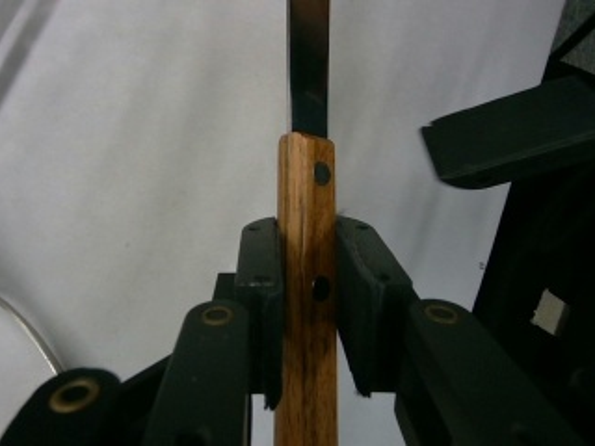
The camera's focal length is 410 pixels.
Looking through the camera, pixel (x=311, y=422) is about eight centimetres away.
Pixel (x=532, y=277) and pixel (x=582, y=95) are seventeen centimetres apart.
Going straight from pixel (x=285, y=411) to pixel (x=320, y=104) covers six centimetres.
